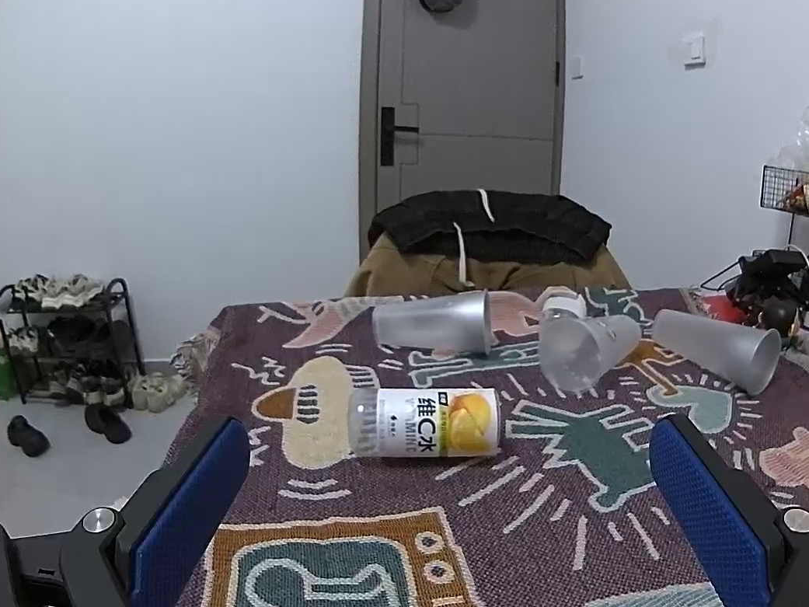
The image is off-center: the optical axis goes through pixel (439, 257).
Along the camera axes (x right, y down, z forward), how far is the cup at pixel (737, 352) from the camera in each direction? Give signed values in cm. (35.7, 9.3, 50.5)
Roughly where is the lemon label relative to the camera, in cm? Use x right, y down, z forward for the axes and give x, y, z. (-2.3, 12.2, 38.8)
